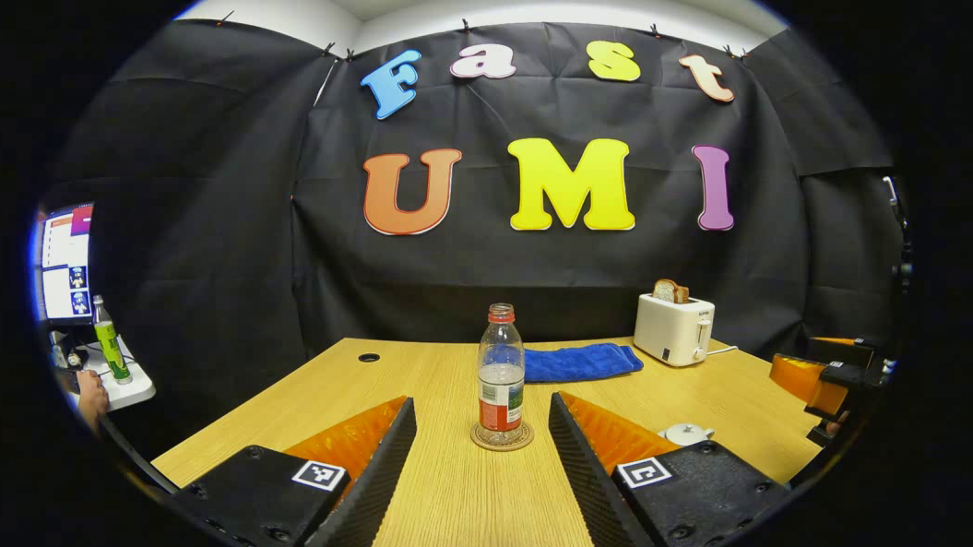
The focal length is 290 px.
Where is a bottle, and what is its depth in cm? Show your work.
Location: (503, 352)
Endpoints: (478, 374), (524, 374)
Size in pixels = 524 - 478 = 46 px
Real size ≈ 5.3 cm
Depth = focal length * real size / size in pixels = 290 * 5.3 / 46 = 33.4 cm
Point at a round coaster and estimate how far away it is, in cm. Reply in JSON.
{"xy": [523, 440], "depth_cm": 33.2}
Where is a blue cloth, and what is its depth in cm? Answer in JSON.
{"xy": [597, 362], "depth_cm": 56.3}
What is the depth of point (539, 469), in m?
0.27
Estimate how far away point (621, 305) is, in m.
0.73
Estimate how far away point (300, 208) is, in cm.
74.2
